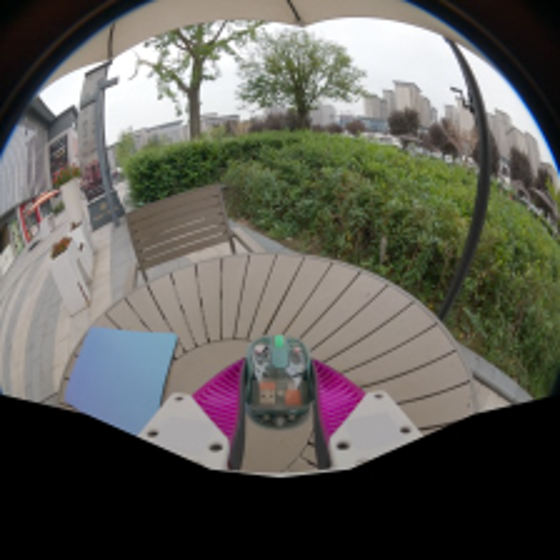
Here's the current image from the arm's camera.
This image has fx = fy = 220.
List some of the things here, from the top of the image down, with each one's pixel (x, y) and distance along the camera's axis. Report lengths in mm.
green tree: [153, 141]; 3656 mm
green tree: [126, 146]; 3294 mm
brown slatted chair: [191, 221]; 935 mm

